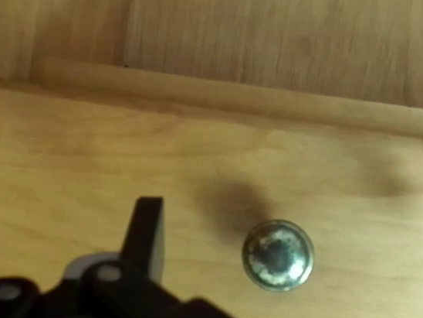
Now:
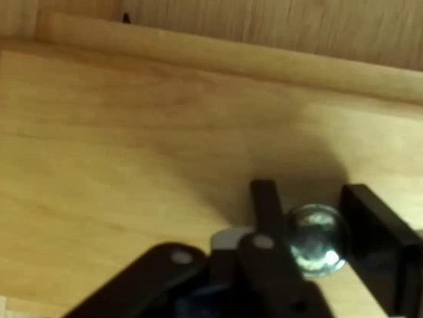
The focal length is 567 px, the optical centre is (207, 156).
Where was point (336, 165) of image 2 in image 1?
[300, 187]
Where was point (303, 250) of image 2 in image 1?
[267, 265]
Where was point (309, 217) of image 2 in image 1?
[271, 234]
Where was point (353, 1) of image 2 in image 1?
[339, 49]
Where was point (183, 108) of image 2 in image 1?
[158, 137]
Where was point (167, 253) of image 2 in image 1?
on the gripper
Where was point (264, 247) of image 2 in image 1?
on the gripper
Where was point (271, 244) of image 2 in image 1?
on the gripper
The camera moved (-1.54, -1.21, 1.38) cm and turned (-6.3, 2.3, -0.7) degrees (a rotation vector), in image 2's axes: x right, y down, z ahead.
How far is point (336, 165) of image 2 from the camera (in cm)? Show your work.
Same point in image 1: (300, 187)
Lens distortion: small
With the camera's turn undone = (300, 187) rotated by (6.3, -2.3, 0.7) degrees = (277, 126)
Disparity in x = 277 − 336 = -59 px
Pixels from centre = 277 − 207 = 70 px
Depth = (focal length × move right − pixels from centre × move ahead) / disparity = (567 × (-1.54) − 70 × 1.38) / (-59) = (-873.18 − 96.6) / (-59) = -969.78 / (-59) = 16.4 cm
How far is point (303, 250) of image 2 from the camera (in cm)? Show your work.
Same point in image 1: (267, 265)
Lens distortion: small
With the camera's turn undone = (267, 265) rotated by (6.3, -2.3, 0.7) degrees = (242, 202)
Disparity in x = 242 − 303 = -61 px
Pixels from centre = 242 − 207 = 35 px
Depth = (focal length × move right − pixels from centre × move ahead) / disparity = (567 × (-1.54) − 35 × 1.38) / (-61) = (-873.18 − 48.3) / (-61) = -921.48 / (-61) = 15.1 cm
